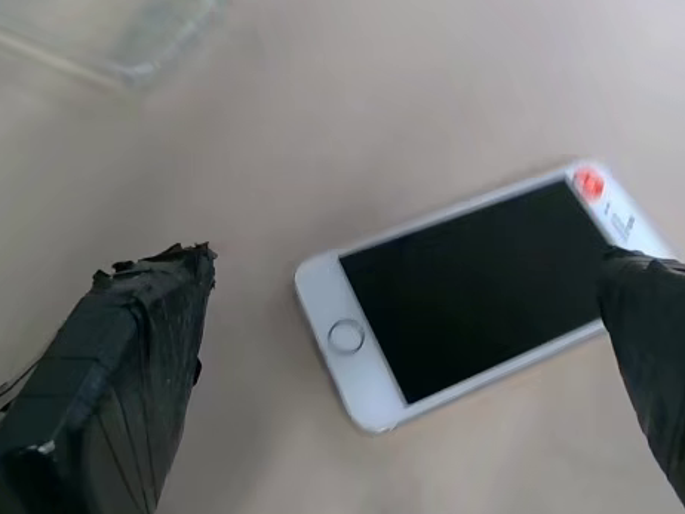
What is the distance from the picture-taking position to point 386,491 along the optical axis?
15.6 centimetres

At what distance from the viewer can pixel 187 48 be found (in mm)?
223

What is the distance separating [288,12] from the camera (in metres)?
0.236

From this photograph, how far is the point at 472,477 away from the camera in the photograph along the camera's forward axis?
159 millimetres

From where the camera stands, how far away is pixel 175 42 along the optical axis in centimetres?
22.4

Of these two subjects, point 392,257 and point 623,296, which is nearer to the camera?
point 623,296

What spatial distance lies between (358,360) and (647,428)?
9.2 centimetres

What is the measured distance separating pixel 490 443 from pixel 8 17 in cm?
23.3

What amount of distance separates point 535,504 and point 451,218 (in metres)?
0.088

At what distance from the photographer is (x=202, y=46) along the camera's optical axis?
224 mm

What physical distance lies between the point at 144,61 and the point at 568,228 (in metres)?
0.166

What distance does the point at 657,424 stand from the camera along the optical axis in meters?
0.084

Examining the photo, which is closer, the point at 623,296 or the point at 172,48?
the point at 623,296

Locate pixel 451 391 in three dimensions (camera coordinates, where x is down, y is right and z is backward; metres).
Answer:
(0.038, 0.031, -0.167)

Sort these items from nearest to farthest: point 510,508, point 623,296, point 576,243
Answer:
point 623,296 < point 510,508 < point 576,243

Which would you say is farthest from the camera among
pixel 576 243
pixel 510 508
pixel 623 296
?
pixel 576 243

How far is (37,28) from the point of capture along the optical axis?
22.1 cm

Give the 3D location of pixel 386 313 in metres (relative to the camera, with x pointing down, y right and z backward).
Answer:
(0.017, 0.013, -0.176)

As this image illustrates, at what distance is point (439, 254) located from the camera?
0.612 feet

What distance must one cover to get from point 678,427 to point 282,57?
0.626 ft

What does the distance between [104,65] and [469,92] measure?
0.140 meters

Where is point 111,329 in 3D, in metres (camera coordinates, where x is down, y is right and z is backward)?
(0.008, -0.027, -0.068)
